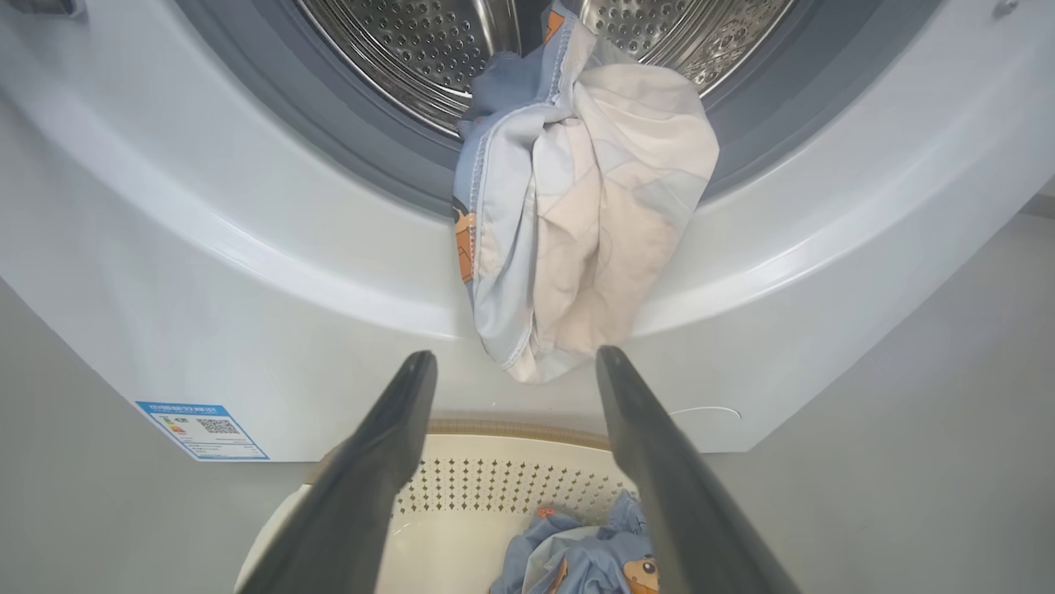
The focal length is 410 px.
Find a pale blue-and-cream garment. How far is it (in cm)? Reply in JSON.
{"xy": [576, 215], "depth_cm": 19.2}
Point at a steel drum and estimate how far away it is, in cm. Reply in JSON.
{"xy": [396, 42], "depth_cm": 40.9}
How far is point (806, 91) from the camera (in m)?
0.174
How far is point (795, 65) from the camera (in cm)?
18.2
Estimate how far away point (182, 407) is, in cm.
28.9
